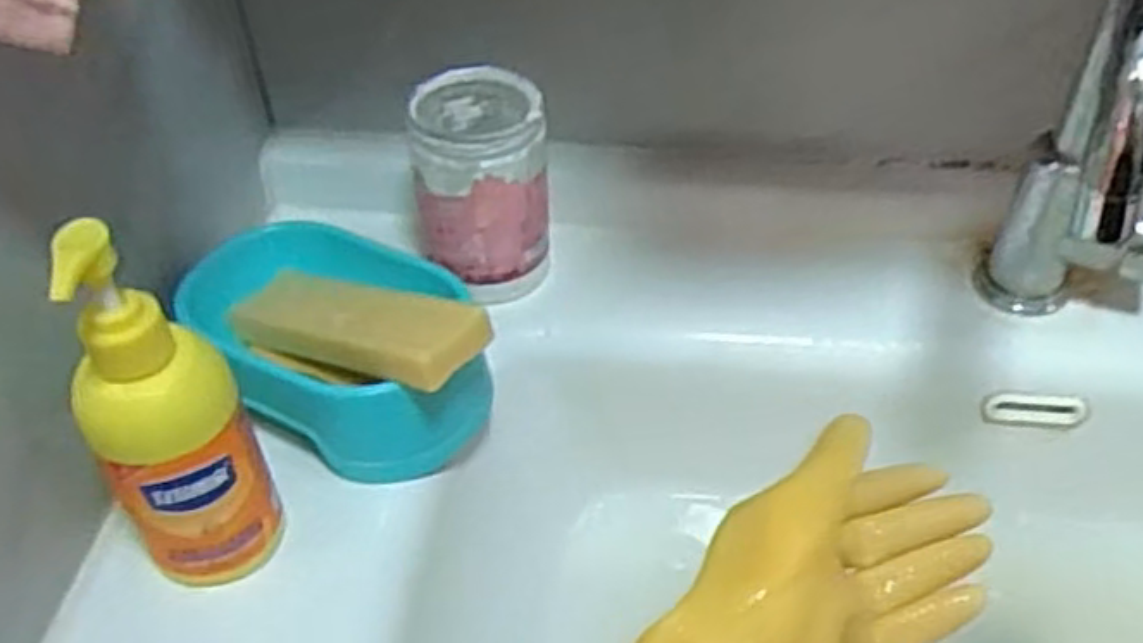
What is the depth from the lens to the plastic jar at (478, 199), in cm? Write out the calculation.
Opposite edges: (475, 65), (485, 302)
True size across the line of sight: about 13.2 cm
Size in pixels = sqrt((485 - 475)^2 + (302 - 65)^2) = 237 px
Focal length: about 1070 px
Distance from the camera = focal length * true size / size in pixels = 1070 * 13.2 / 237 = 59.6 cm
